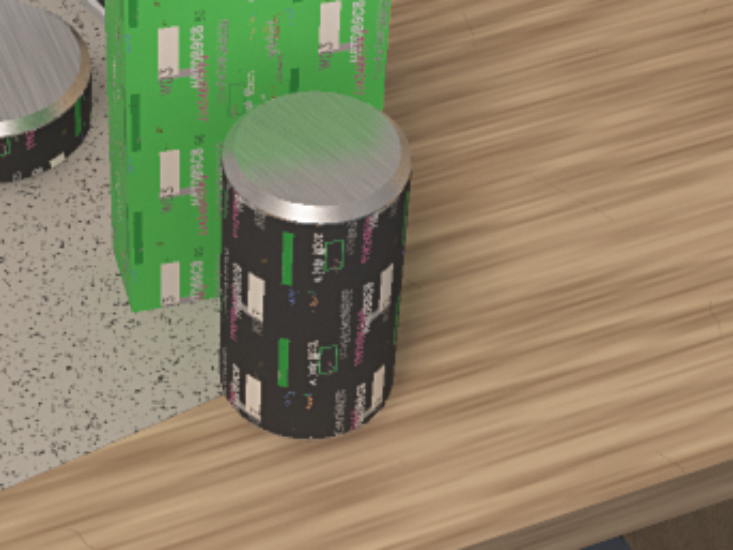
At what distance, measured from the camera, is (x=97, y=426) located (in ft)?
3.009

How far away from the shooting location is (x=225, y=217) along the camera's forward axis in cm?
86.0

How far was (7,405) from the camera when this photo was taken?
0.922 m

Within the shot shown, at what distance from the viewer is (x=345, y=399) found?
2.954 feet

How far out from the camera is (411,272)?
98.1 centimetres

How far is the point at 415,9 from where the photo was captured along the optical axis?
109.4cm

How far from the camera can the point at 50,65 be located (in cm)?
100.3
